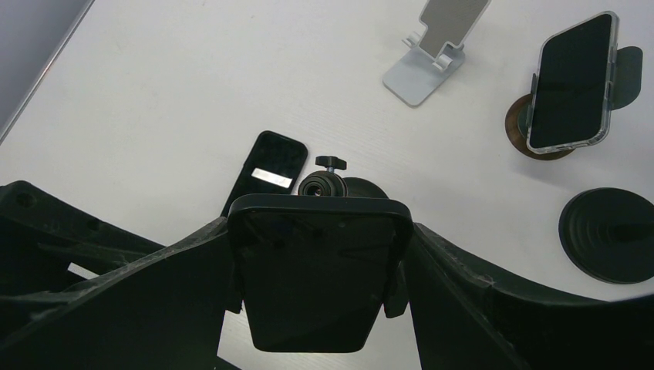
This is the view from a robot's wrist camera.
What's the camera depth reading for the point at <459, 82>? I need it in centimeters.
46.2 centimeters
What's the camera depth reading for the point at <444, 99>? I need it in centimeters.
45.9 centimeters
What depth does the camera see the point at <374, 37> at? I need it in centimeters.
49.3 centimeters
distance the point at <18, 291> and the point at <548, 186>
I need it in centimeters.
50.8 centimeters
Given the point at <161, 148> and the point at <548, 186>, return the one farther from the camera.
the point at <161, 148>
